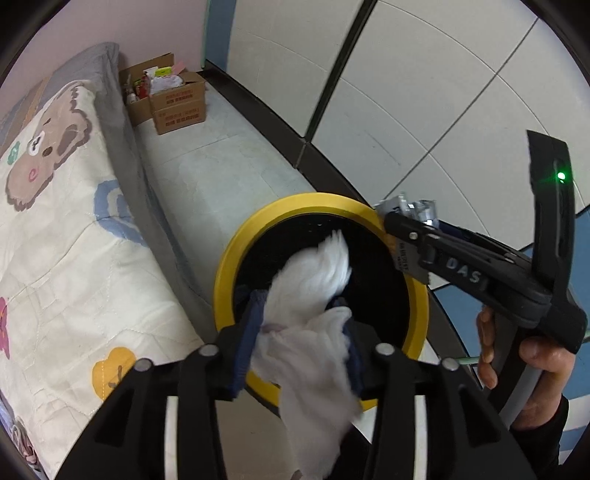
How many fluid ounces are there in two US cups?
16 fluid ounces
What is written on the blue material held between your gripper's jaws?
The material is white, with no visible writing.
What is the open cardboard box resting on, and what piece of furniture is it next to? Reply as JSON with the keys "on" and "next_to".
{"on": "floor", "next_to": "bed"}
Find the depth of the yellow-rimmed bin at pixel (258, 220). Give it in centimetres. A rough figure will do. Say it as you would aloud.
Twenty-five centimetres
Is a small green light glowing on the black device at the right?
Yes, a small green light is lit on it.
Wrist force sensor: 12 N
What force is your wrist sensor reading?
The wrist force sensor reads 12 N.
